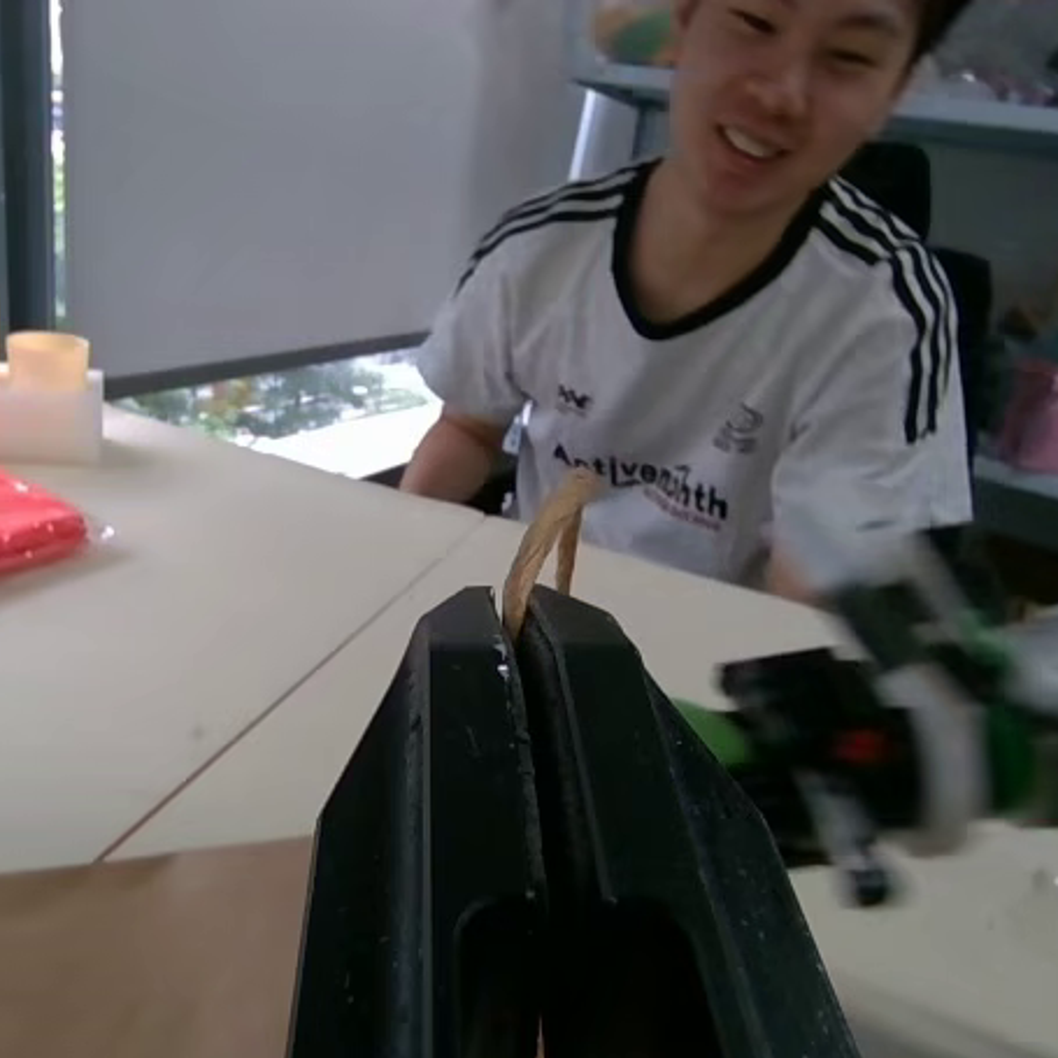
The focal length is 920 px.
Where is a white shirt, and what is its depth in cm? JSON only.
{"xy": [735, 352], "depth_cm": 75.9}
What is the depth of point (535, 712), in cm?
7.6
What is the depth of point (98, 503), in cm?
65.9
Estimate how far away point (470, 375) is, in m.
0.948
